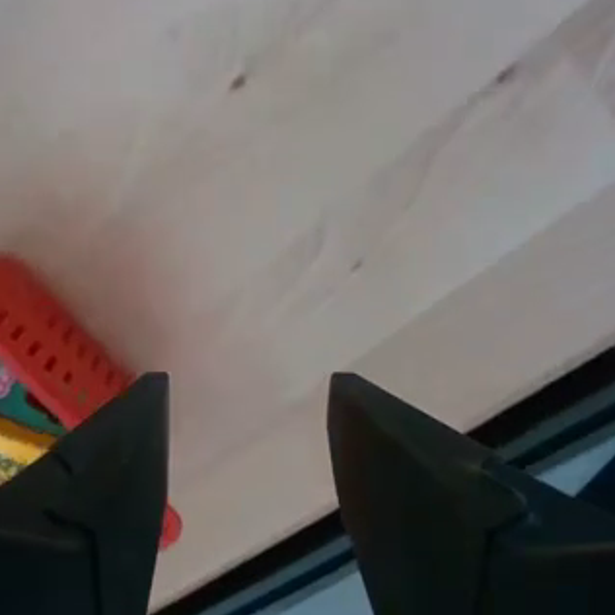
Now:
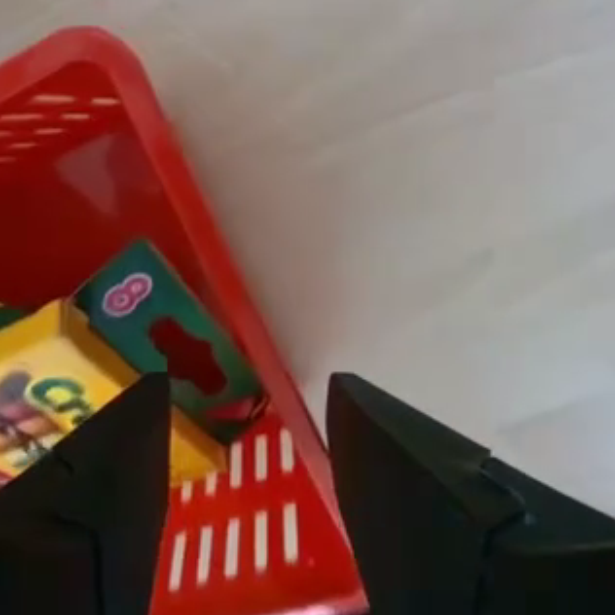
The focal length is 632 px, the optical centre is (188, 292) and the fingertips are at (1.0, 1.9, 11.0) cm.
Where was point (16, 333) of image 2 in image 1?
out of view
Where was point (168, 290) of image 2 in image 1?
[21, 375]
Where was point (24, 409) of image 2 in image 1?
out of view
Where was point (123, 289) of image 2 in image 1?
out of view
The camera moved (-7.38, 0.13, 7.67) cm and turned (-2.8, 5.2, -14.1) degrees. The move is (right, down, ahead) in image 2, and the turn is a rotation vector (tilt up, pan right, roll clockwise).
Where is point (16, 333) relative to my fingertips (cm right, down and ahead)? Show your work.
Same point in image 1: out of view, so can't triangulate
Depth by eye ≈ 12.1 cm
Right of the camera = (x − centre x) × depth / focal length = (16 − 188) × 12.1 / 632 = -3.3 cm
Down from the camera = (y − centre y) × depth / focal length = (333 − 292) × 12.1 / 632 = 0.8 cm
From the fingertips = (right, down, depth) − fingertips = (-3.3, 0.8, 12.1) − (1.0, 1.9, 11.0) = (-4.3, -1.1, 1.1) cm
Is that point where the fingertips would close? maybe
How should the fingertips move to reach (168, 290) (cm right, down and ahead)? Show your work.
Same point in image 1: (21, 375)
Lens distortion: small
With the camera's turn undone = (21, 375) rotated by (2.8, -5.2, 14.1) degrees = (-53, 295)
Shift in x = -53 − 168 = -221 px
Pixels from centre = -53 − 188 = -241 px
Depth = (focal length × move right − pixels from centre × move ahead) / shift = (632 × (-7.38) − (-241) × 7.67) / (-221) = (-4664.16 − (-1848.47)) / (-221) = -2815.69 / (-221) = 12.7 cm
Right of the camera = (x − centre x) × depth / focal length = (168 − 188) × 12.7 / 632 = -0.4 cm
Down from the camera = (y − centre y) × depth / focal length = (290 − 292) × 12.7 / 632 = 0.0 cm
From the fingertips = (right, down, depth) − fingertips = (-0.4, 0.0, 12.7) − (1.0, 1.9, 11.0) = (-1.4, -1.9, 1.7) cm
Is that point where the fingertips would close? no
